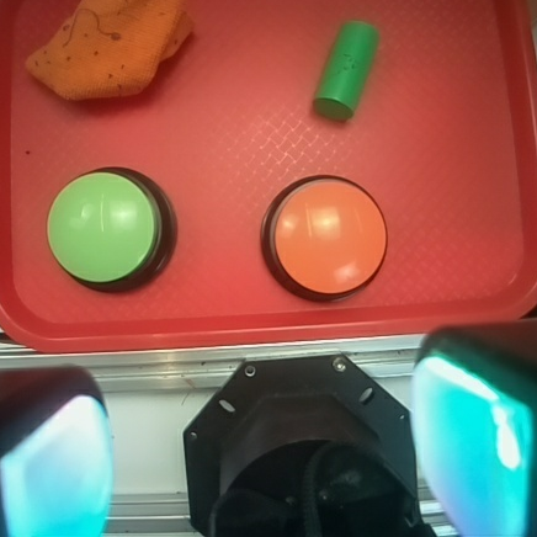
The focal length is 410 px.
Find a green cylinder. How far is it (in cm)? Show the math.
Location: (346, 69)
Endpoints: (329, 120), (364, 23)
Span in the image = sqrt((364 - 329)**2 + (120 - 23)**2) = 103 px
True span ~ 7.1 cm
Depth = focal length * true span / span in the image = 410 * 7.1 / 103 = 28.3 cm
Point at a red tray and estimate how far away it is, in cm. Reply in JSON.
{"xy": [508, 255], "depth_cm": 29.4}
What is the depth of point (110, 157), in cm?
29.4
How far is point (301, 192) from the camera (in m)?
0.262
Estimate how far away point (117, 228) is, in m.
0.261
